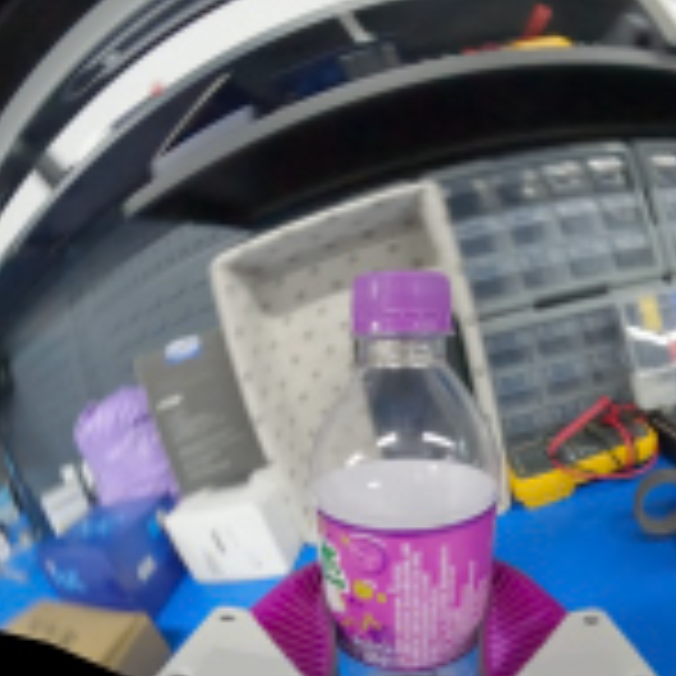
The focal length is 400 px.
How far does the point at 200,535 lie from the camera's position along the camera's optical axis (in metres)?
0.409

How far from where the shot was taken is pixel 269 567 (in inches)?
15.53

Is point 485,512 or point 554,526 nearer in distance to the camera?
point 485,512

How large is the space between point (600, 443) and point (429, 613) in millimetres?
362

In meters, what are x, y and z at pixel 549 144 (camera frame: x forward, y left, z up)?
(0.530, -0.319, 0.328)

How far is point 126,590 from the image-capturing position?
1.091 feet

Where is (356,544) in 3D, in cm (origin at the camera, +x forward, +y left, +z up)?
(9.2, -0.3, -5.2)

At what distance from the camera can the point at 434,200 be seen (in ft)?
1.171

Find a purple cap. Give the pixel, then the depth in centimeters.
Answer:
(402, 310), 10.2 centimeters

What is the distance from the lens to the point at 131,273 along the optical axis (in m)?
0.780

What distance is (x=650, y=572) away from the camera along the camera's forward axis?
0.192 metres

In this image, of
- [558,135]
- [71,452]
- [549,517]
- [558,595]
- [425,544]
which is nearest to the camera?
[425,544]

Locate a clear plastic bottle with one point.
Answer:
(406, 526)

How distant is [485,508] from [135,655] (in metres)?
0.357

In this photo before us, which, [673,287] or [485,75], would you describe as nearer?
[485,75]

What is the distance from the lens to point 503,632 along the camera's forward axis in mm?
78

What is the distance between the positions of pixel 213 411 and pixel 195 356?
0.074 metres

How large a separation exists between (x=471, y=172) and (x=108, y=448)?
62.4 cm

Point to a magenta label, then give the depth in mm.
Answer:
(402,586), 89 mm

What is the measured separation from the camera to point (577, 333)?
41.6 centimetres
